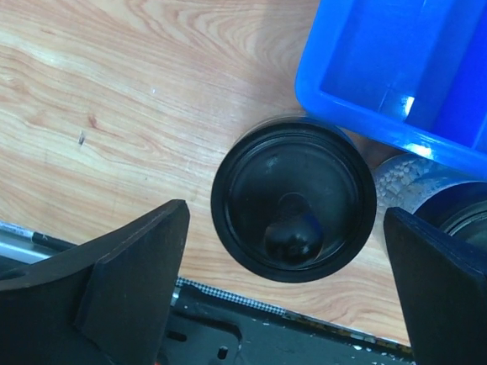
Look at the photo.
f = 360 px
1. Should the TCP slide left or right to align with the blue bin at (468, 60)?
right
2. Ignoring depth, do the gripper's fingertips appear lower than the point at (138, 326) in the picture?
no
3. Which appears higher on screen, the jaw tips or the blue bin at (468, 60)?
the blue bin at (468, 60)
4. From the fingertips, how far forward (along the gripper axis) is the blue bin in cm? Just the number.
11.3
